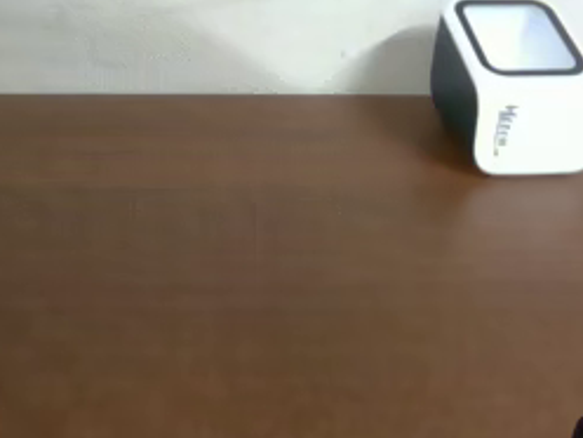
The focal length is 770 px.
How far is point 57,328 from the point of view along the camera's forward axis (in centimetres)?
37.1

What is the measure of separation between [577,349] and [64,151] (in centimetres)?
34.7

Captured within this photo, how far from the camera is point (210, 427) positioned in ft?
1.08

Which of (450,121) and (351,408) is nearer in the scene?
(351,408)

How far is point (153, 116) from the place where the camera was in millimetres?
589

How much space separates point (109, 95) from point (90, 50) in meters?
0.04

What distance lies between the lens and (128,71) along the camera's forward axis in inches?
24.11

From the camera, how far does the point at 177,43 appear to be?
0.61m

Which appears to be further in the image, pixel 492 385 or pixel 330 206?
pixel 330 206

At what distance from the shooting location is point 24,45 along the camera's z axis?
23.17 inches

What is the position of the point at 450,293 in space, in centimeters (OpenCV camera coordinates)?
(8.3, 4.0, 42.7)

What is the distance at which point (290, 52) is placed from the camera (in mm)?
623

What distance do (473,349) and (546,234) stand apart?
13.0cm

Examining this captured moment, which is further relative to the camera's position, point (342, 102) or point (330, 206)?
point (342, 102)

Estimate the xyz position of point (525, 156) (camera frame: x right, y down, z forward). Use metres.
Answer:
(0.155, -0.042, 0.536)

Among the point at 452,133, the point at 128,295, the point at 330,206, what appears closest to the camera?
the point at 128,295

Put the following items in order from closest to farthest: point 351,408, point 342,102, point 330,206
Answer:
point 351,408, point 330,206, point 342,102

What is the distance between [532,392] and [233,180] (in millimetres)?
232

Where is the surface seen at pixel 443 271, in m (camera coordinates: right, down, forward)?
(0.083, 0.029, 0.444)

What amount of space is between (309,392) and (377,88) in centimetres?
35.6

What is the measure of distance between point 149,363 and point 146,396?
0.069ft

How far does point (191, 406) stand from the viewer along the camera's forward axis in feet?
1.11

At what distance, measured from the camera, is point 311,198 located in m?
0.50
